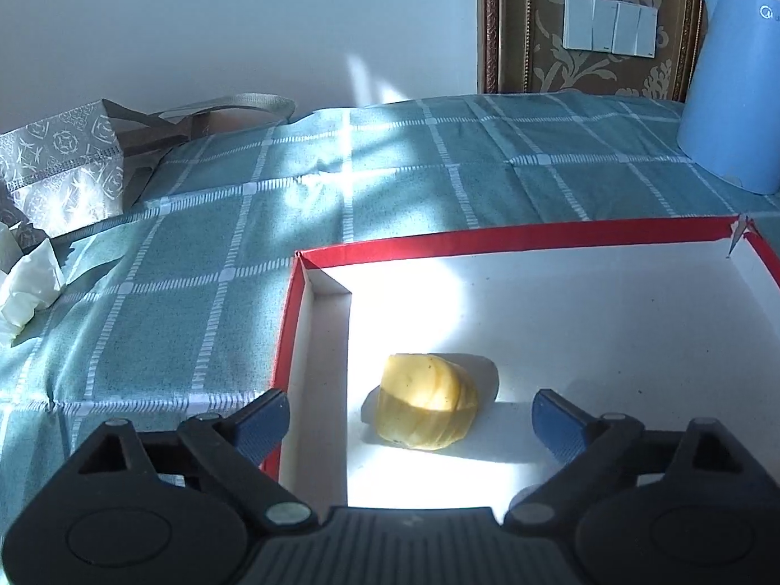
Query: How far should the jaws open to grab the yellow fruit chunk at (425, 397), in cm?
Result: 4.3
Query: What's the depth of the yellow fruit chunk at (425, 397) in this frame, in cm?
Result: 17.0
